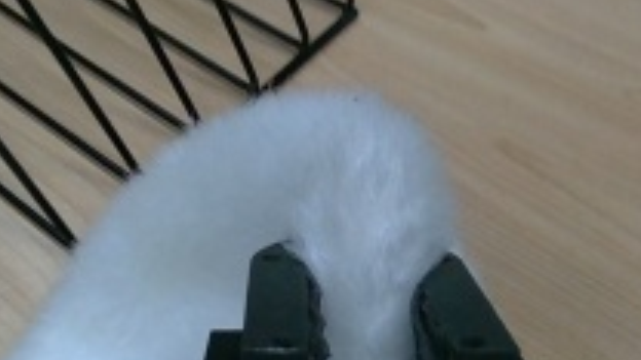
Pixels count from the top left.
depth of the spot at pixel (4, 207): 239 mm
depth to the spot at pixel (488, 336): 80 mm
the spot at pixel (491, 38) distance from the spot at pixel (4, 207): 209 mm
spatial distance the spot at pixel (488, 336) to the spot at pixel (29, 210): 199 mm
